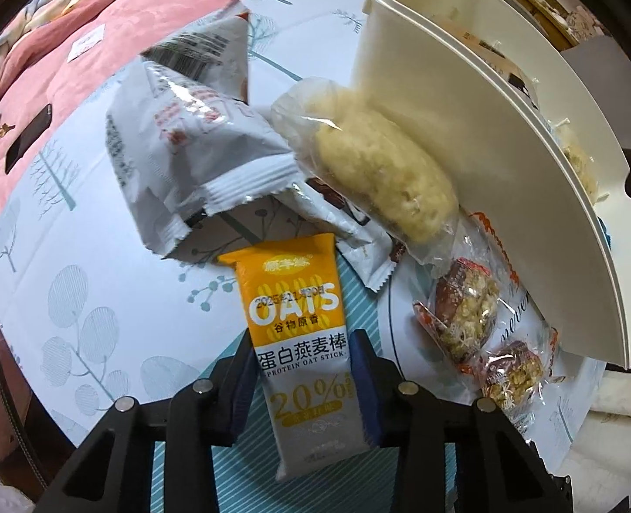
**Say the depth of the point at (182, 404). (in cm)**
6.1 cm.

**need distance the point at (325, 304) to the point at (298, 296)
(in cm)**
1.1 cm.

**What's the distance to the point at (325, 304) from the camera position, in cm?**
10.4 cm.

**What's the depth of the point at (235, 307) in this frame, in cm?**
11.5 cm.

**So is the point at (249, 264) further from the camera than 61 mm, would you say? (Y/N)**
Y.

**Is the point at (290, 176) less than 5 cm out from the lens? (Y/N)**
N.

